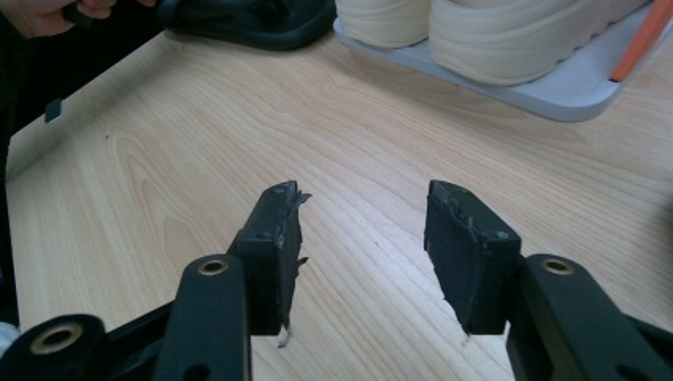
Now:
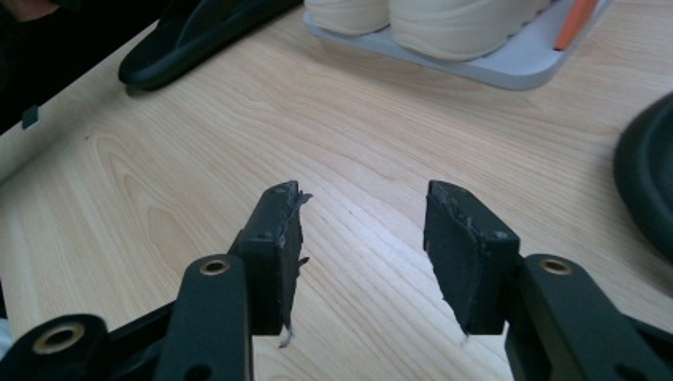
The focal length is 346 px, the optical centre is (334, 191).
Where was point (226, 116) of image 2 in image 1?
[248, 125]
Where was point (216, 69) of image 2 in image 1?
[241, 73]
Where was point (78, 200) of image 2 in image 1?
[95, 203]
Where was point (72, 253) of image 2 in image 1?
[86, 259]
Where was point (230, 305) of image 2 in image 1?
on the gripper
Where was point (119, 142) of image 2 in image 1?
[139, 144]
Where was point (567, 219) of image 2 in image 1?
[619, 276]
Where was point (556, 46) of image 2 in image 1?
[612, 77]
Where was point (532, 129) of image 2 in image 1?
[580, 167]
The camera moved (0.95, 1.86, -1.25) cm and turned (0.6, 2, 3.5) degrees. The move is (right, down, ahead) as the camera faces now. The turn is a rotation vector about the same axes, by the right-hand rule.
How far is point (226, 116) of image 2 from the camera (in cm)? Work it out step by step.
In image 1: (248, 125)
Lens distortion: small
With the camera's turn undone = (248, 125) rotated by (-0.6, -2, -3.5) degrees = (231, 134)
Parallax in y = 134 - 116 = 18 px
Pixels from centre = 134 - 191 = -57 px
Depth = (focal length × move down - pixels from centre × move ahead) / parallax = (346 × 1.86 - (-57) × (-1.25)) / 18 = (643.56 - 71.25) / 18 = 572.31 / 18 = 31.8 cm
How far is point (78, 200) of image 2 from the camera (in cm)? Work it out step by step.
In image 1: (95, 203)
Lens distortion: small
With the camera's turn undone = (95, 203) rotated by (-0.6, -2, -3.5) degrees = (78, 222)
Parallax in y = 222 - 200 = 22 px
Pixels from centre = 222 - 191 = 31 px
Depth = (focal length × move down - pixels from centre × move ahead) / parallax = (346 × 1.86 - 31 × (-1.25)) / 22 = (643.56 - (-38.75)) / 22 = 682.31 / 22 = 31.0 cm
